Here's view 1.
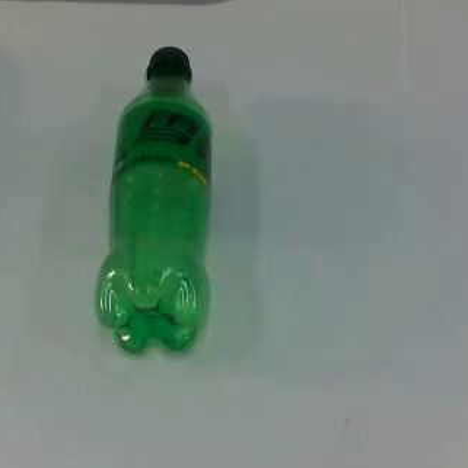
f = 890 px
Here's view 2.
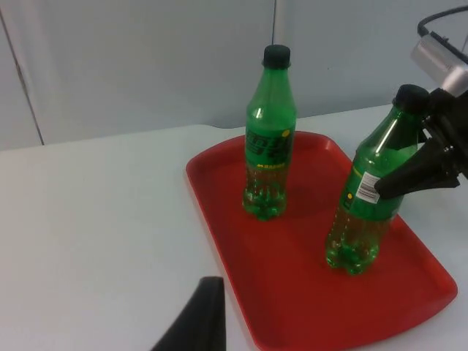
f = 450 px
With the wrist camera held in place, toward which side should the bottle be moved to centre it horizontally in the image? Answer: left
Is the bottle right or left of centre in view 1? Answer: left
